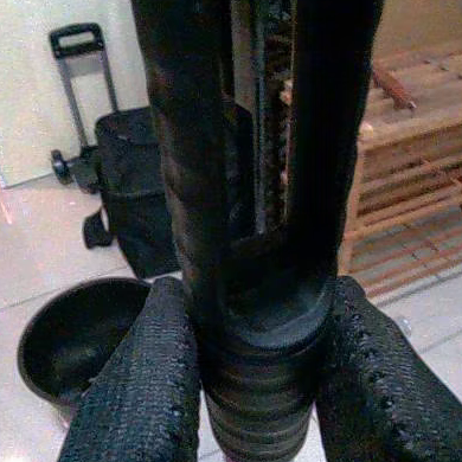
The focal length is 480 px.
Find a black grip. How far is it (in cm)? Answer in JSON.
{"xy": [94, 45], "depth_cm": 132.8}
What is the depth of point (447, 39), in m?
1.00
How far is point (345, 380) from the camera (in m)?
0.07
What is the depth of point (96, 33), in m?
1.32
